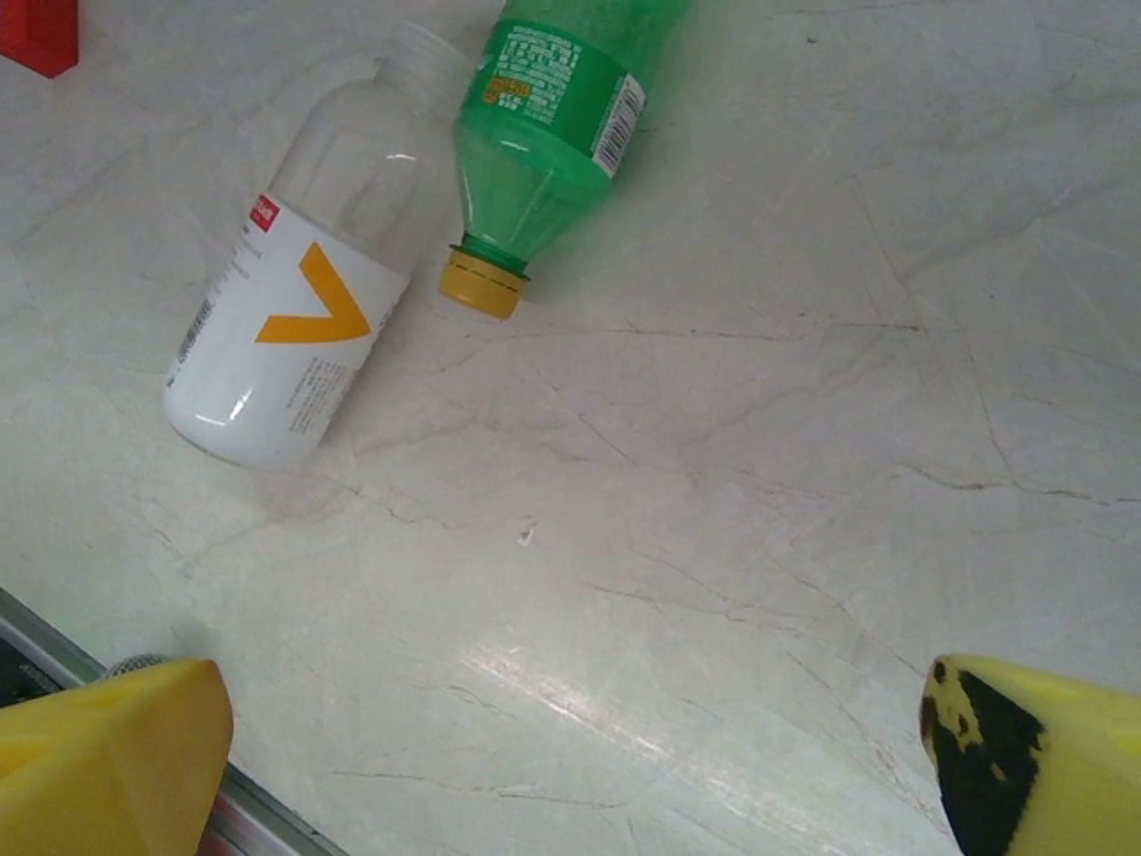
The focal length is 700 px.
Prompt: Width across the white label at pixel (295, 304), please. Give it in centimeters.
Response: Best guess: 6.2 cm.

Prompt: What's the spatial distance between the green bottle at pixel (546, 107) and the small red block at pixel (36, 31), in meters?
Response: Approximately 0.395 m.

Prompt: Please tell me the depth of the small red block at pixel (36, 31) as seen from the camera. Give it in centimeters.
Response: Maybe 42.3 cm.

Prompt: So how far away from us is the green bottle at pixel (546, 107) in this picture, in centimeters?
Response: Around 22.7 cm.

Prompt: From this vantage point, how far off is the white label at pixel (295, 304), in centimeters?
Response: Approximately 26.3 cm.

